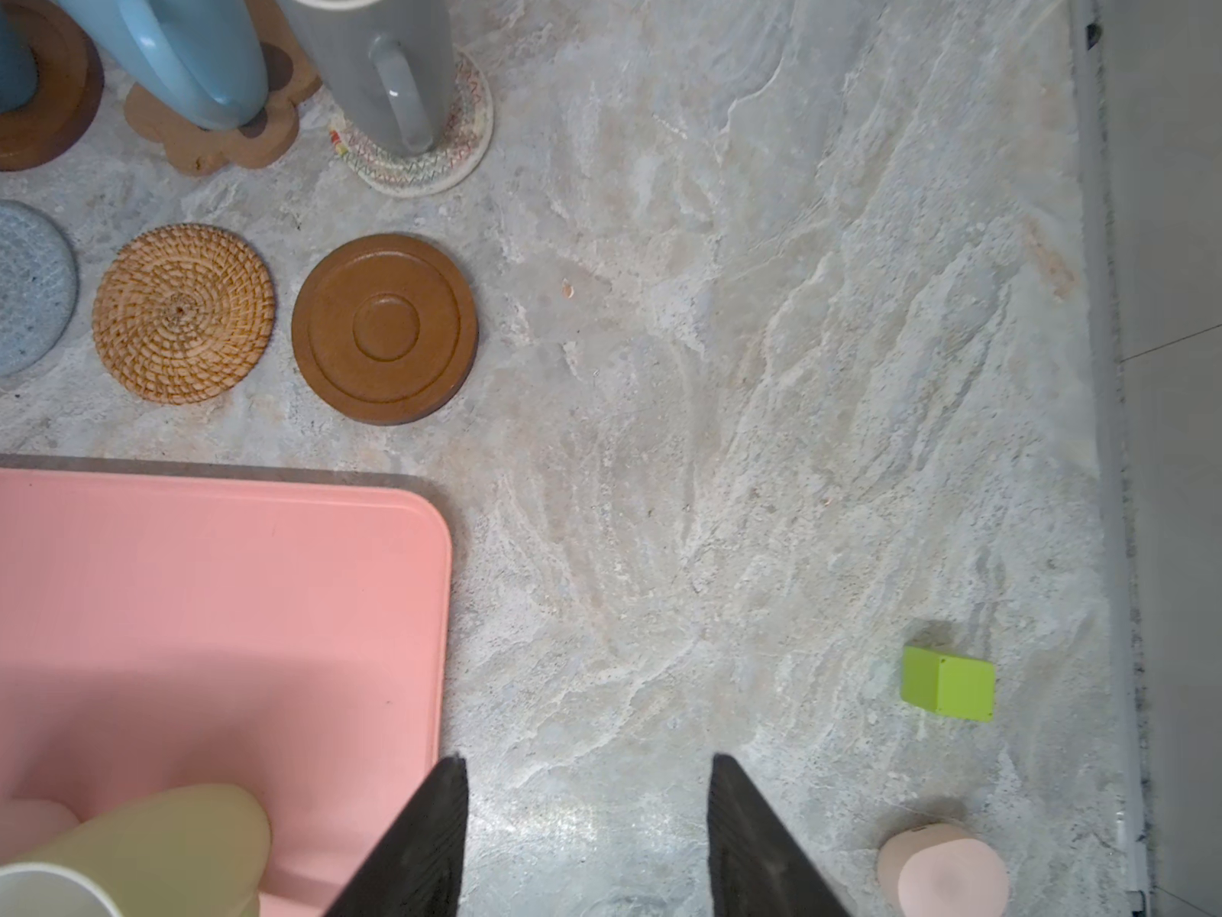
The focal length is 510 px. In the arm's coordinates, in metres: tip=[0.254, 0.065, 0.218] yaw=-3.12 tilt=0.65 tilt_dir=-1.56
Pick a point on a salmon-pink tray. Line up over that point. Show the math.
Salmon-pink tray: at (171, 632)
Where the gripper would land: (567, 654)
Offset right in the image ≈ -0.225 m
Offset up in the image ≈ 0.014 m
Image right, in the arm's axes = (cos(yaw), sin(yaw)) = (cos(-3.12), sin(-3.12)) = (-1.000, -0.022)
Image up, in the arm's axes = (-sin(yaw), cos(yaw)) = (0.022, -1.000)
Move = offset right × image right + offset up × image up = -0.225 × (-1.000, -0.022) + 0.014 × (0.022, -1.000) = (0.225, -0.009) m
Target = tip + move = (0.254, 0.065) + (0.225, -0.009) = (0.479, 0.056) m
Distance to move = √(0.225² + (-0.009)²) = 0.225 m
Lined up before moving (within 0.02 m)? 0.225 ≥ 0.02, so no
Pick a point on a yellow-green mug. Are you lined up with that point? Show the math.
Yellow-green mug: at (171, 854)
Where the gripper would land: (567, 654)
Offset right in the image ≈ -0.165 m
Offset up in the image ≈ -0.066 m
Image right, in the arm's axes = (cos(yaw), sin(yaw)) = (cos(-3.12), sin(-3.12)) = (-1.000, -0.022)
Image up, in the arm's axes = (-sin(yaw), cos(yaw)) = (0.022, -1.000)
Move = offset right × image right + offset up × image up = -0.165 × (-1.000, -0.022) + (-0.066) × (0.022, -1.000) = (0.164, 0.070) m
Target = tip + move = (0.254, 0.065) + (0.164, 0.070) = (0.418, 0.135) m
Distance to move = √(0.164² + 0.070²) = 0.178 m
Lined up (within 0.02 m)? 0.178 ≥ 0.02, so no
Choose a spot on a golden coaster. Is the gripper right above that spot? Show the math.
Golden coaster: at (186, 294)
Where the gripper would land: (567, 654)
Offset right in the image ≈ -0.232 m
Offset up in the image ≈ 0.201 m
Image right, in the arm's axes = (cos(yaw), sin(yaw)) = (cos(-3.12), sin(-3.12)) = (-1.000, -0.022)
Image up, in the arm's axes = (-sin(yaw), cos(yaw)) = (0.022, -1.000)
Move = offset right × image right + offset up × image up = -0.232 × (-1.000, -0.022) + 0.201 × (0.022, -1.000) = (0.236, -0.196) m
Target = tip + move = (0.254, 0.065) + (0.236, -0.196) = (0.490, -0.131) m
Distance to move = √(0.236² + (-0.196)²) = 0.307 m
Lined up (within 0.02 m)? 0.307 ≥ 0.02, so no
